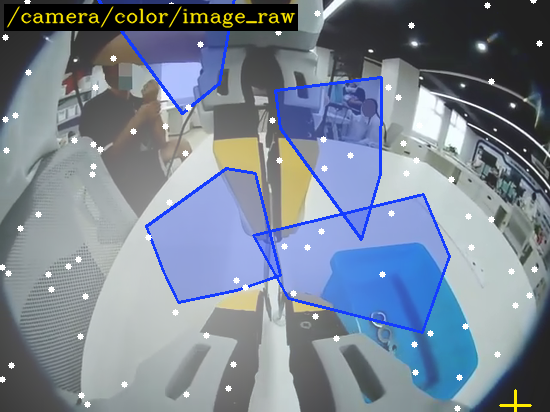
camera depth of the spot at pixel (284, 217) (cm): 8.0
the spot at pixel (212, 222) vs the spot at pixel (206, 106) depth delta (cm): 15.5
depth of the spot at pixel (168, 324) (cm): 11.5
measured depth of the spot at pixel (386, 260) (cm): 15.3
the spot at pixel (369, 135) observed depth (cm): 189.0
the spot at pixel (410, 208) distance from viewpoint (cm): 31.5
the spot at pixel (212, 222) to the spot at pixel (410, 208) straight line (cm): 38.3
